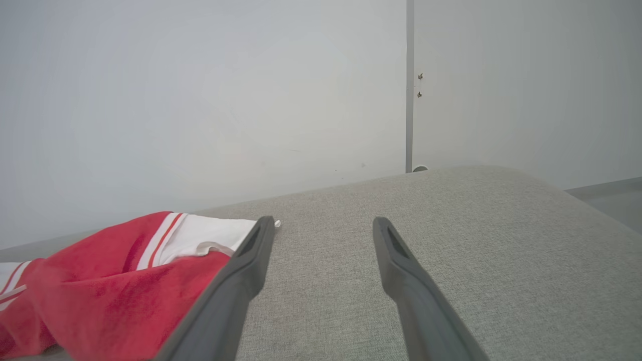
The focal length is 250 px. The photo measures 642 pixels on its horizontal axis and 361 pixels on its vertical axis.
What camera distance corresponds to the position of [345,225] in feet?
0.967

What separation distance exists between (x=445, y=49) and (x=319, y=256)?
1.742 ft

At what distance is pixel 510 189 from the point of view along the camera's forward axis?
0.323 meters

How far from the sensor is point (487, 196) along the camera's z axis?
0.311m

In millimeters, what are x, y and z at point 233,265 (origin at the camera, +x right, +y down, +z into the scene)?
(-29, 22, 81)

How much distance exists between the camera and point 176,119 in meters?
0.496

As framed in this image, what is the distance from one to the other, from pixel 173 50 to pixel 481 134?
696 millimetres

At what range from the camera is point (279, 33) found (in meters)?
0.448

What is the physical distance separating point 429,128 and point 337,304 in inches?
20.88

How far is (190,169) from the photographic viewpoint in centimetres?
54.5

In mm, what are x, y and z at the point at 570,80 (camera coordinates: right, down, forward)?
(588, -280, 565)

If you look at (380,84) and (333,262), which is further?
(380,84)

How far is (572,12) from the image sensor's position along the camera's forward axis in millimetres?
500

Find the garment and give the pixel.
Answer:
(116, 281)

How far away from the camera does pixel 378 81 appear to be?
500mm

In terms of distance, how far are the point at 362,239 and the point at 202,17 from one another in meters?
0.469

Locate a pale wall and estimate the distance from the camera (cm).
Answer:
[200, 101], 48.6 cm

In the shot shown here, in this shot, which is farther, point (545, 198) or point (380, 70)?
point (380, 70)
